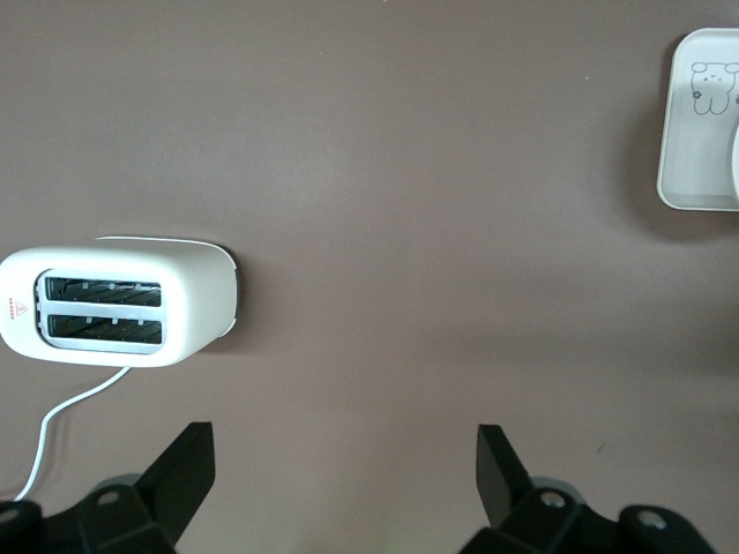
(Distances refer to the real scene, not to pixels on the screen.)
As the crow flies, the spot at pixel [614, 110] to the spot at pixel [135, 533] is 0.665 meters.
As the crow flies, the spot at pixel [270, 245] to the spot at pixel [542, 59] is 0.431 meters.
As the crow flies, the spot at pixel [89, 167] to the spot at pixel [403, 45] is 0.457 meters.
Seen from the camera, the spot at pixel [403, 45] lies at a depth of 0.574 meters.
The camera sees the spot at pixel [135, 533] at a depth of 0.090 meters.
